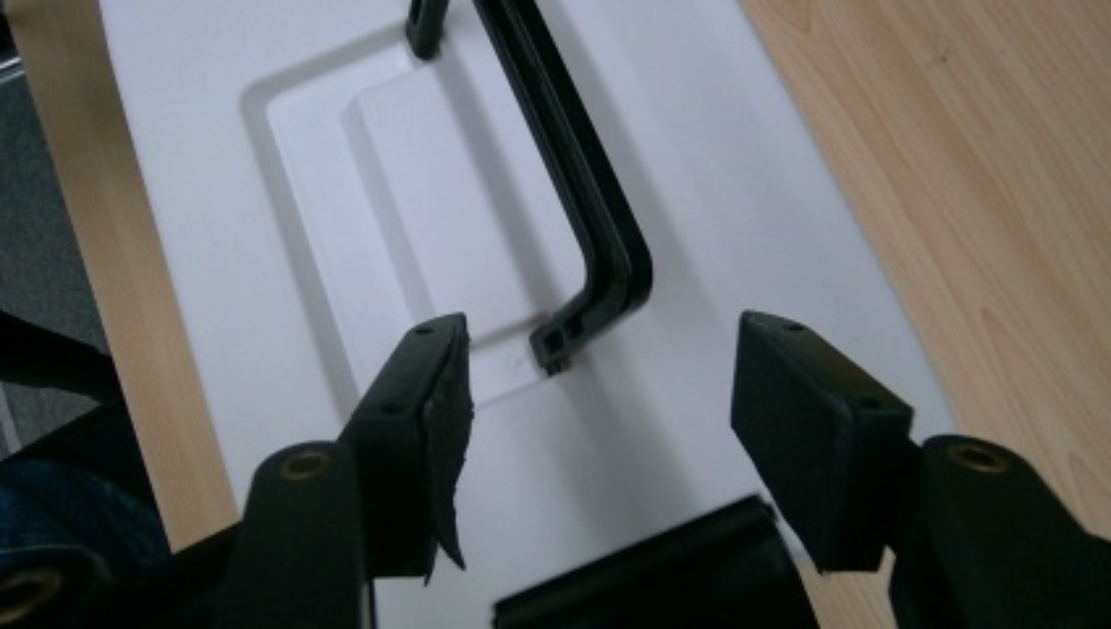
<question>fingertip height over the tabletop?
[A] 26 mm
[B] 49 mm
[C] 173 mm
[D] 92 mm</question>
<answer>C</answer>
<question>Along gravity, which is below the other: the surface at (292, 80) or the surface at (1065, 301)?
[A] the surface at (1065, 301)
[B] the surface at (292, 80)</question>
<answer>A</answer>
